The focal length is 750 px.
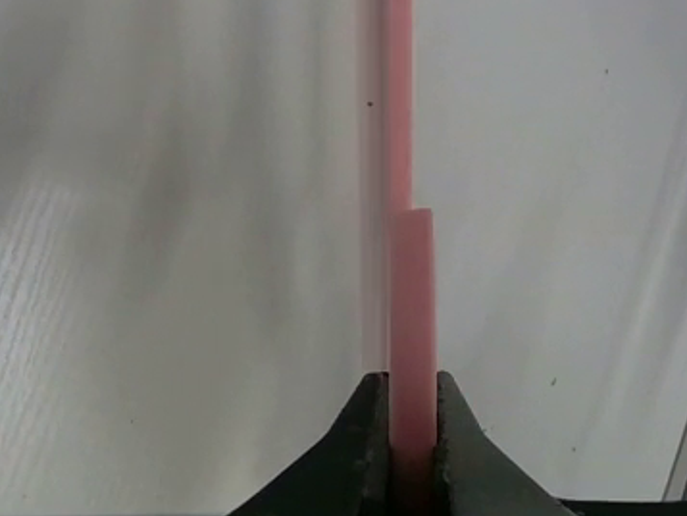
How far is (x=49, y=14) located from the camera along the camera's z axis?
21.3 cm

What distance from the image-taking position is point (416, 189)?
0.337 metres

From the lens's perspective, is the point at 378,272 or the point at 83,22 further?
the point at 378,272

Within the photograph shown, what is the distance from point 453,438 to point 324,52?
0.680ft

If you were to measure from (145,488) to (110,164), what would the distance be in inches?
4.49

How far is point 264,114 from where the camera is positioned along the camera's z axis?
0.270 m

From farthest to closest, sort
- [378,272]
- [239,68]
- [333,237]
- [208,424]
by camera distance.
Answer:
[378,272], [333,237], [208,424], [239,68]

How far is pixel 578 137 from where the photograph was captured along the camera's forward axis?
0.428 meters

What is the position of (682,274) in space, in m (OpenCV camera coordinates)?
(0.279, 0.013, 0.598)

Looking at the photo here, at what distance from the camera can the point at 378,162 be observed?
316mm

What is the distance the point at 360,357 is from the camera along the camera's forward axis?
33.4 centimetres

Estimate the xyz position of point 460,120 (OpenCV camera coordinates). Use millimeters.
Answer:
(55, -64, 348)

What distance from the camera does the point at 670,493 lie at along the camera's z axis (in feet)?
2.281

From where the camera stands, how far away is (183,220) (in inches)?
10.09

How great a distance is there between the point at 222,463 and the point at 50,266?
106mm

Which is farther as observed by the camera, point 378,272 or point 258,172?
point 378,272

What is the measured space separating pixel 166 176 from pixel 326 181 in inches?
2.78

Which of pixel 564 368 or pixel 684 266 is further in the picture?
pixel 684 266

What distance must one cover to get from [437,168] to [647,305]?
294 mm

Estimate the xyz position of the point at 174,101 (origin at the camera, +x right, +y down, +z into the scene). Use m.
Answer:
(-0.053, -0.049, 0.245)

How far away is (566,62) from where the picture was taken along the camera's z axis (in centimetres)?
40.2

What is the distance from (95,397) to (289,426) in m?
0.091

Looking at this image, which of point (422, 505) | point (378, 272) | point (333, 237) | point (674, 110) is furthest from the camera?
point (674, 110)
